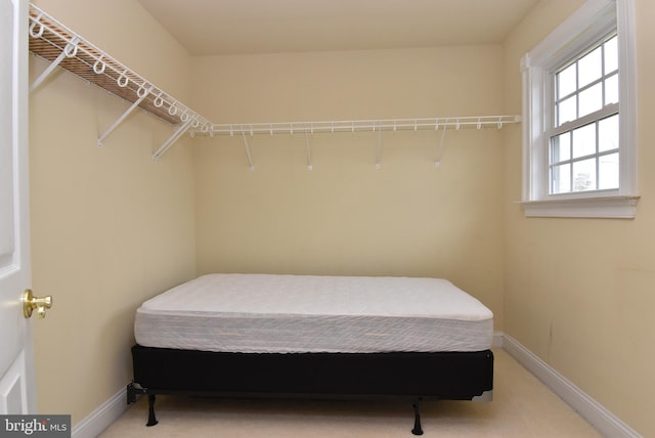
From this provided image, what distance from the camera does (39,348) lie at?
1.47 m

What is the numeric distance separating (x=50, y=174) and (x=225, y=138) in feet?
5.08

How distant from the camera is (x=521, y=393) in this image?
2123 millimetres

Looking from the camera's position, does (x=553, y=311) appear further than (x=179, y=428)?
Yes

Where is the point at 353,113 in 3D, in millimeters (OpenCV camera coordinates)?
(216, -875, 2857)

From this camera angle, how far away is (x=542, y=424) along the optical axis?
1.83 meters

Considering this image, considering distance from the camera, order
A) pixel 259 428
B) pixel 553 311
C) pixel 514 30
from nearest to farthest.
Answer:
pixel 259 428
pixel 553 311
pixel 514 30

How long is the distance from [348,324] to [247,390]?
0.63 m

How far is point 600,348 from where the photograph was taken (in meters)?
1.80

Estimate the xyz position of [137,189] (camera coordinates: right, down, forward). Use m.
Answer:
(-1.18, -0.18, 2.14)

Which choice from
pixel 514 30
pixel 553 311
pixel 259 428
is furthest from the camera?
pixel 514 30

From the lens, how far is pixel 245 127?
2.85m

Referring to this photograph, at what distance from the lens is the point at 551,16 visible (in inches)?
84.5

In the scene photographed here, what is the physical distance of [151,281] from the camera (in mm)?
2277

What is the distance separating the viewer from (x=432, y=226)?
2.83m

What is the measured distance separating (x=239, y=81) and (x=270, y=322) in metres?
2.11

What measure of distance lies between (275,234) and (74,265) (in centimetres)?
149

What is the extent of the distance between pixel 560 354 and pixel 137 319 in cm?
245

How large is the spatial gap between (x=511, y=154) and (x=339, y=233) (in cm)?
149

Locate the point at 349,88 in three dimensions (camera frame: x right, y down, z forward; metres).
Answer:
(0.18, -1.08, 2.86)

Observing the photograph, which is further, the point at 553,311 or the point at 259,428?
the point at 553,311

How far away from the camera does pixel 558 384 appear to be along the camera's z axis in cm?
210

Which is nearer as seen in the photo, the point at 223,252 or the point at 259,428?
the point at 259,428
